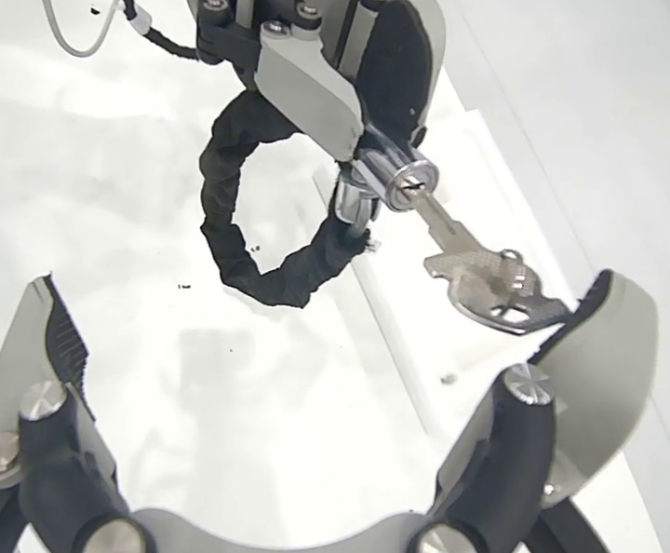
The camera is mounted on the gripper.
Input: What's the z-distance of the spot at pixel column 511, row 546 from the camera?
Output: 2.7 in
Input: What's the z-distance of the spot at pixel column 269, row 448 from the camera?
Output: 17.1 in
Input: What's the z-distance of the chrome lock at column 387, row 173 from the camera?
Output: 5.3 in
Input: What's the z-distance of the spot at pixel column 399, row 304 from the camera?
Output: 18.0 in
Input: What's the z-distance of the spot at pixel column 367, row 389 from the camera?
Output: 18.5 in
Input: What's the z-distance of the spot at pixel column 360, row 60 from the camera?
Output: 6.4 in
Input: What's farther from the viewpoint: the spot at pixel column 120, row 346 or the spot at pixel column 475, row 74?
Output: The spot at pixel column 475, row 74
